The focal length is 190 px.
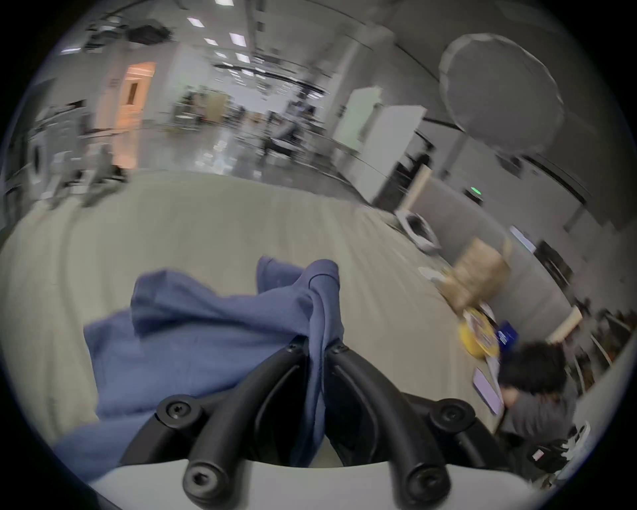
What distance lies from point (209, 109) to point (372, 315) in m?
6.918

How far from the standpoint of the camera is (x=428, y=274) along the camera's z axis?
25.38 inches

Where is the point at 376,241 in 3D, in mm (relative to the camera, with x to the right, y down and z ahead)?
(223, -55, 697)

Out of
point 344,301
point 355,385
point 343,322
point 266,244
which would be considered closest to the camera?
point 355,385

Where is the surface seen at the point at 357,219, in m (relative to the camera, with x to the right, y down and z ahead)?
(0.169, -0.157, 0.800)

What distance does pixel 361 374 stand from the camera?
65mm

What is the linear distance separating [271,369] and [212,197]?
59.1cm

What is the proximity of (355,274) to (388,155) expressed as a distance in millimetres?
2718

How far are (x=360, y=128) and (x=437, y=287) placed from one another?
3.772 metres

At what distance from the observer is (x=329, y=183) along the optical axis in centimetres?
320.0

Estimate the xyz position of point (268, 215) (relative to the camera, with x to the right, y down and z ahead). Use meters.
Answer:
(-0.151, -0.123, 0.553)

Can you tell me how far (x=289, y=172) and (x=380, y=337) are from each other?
120.68 inches

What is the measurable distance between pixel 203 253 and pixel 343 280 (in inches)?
12.53

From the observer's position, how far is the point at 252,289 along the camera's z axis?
326 millimetres

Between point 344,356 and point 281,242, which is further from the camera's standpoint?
point 281,242

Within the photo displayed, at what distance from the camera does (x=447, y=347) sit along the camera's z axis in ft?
1.263

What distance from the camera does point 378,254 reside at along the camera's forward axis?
0.617 m

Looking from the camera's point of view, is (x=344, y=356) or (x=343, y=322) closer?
(x=344, y=356)

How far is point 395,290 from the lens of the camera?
493mm

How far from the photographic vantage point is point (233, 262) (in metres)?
0.355

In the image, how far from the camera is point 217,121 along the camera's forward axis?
450.0 centimetres

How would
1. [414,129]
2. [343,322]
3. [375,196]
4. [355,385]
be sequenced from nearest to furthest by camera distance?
[355,385], [343,322], [414,129], [375,196]
